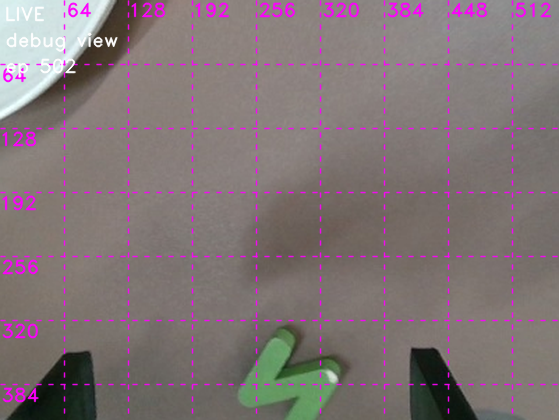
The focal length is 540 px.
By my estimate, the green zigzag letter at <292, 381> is 8.1 in from the camera.
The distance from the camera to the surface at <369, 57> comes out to 7.3 in.
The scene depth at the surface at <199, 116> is 8.0 in.
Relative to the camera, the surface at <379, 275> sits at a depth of 7.8 in.
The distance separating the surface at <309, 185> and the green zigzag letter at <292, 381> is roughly 2.9 in.
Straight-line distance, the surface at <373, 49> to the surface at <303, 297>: 3.7 in.
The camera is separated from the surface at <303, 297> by 8.2 in.
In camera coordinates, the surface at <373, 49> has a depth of 7.2 in.
